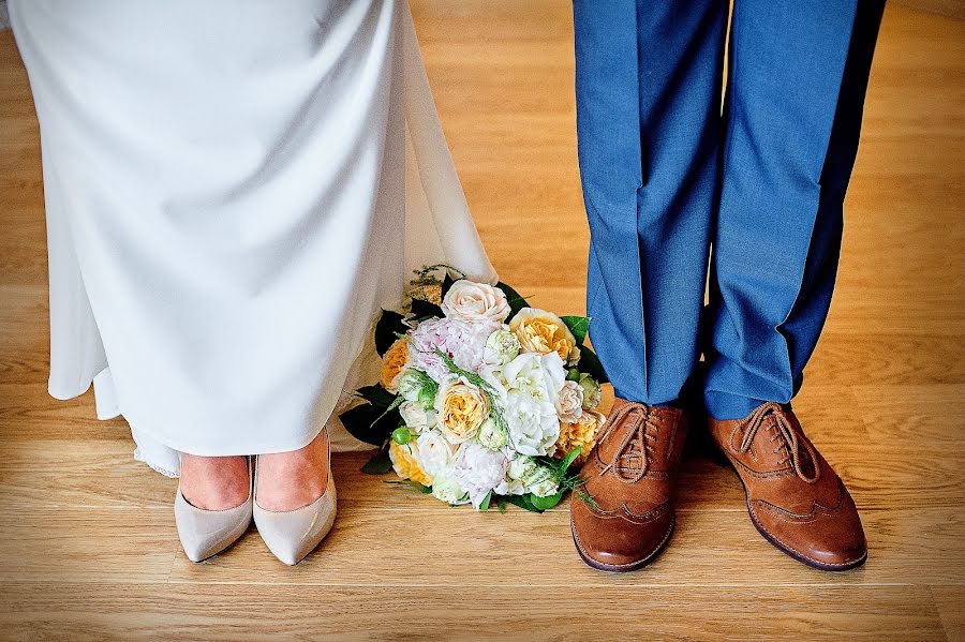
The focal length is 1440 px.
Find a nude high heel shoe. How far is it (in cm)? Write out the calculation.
Location: (297, 522)
Edges: (268, 549), (335, 489)
Size in pixels = √((335 − 268)² + (549 − 489)²) = 90 px
Physical size ≈ 9.7 cm
Distance = focal length × physical size ÷ size in pixels = 1440 × 9.7 ÷ 90 = 155.2 cm
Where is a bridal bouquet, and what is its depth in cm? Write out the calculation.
Location: (479, 394)
Edges: (376, 339), (587, 452)
Size in pixels = √((587 − 376)² + (452 − 339)²) = 239 px
Physical size ≈ 26.8 cm
Distance = focal length × physical size ÷ size in pixels = 1440 × 26.8 ÷ 239 = 161.5 cm
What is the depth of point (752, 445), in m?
1.604
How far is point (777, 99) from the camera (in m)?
1.399
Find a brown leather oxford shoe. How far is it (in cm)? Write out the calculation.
Location: (792, 490)
Edges: (741, 419), (850, 567)
Size in pixels = √((850 − 741)² + (567 − 419)²) = 184 px
Physical size ≈ 20.1 cm
Distance = focal length × physical size ÷ size in pixels = 1440 × 20.1 ÷ 184 = 157.3 cm
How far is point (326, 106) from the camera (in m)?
1.443
